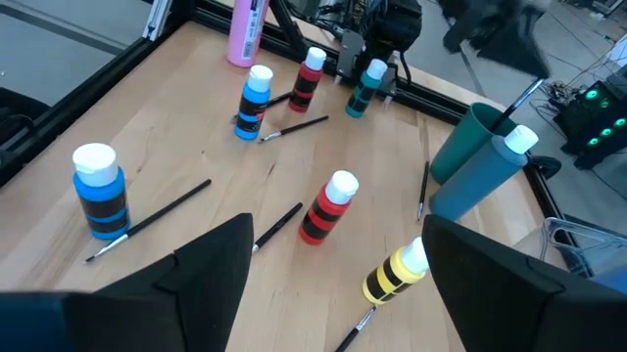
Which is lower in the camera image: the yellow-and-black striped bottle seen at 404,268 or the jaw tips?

In the camera image, the yellow-and-black striped bottle seen at 404,268 appears lower than the jaw tips.

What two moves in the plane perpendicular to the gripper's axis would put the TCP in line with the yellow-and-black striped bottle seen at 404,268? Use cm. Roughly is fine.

You'd move 7 centimeters to the right and 13 centimeters down.

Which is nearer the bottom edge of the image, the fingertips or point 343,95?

The fingertips are closer to the bottom edge than point 343,95.

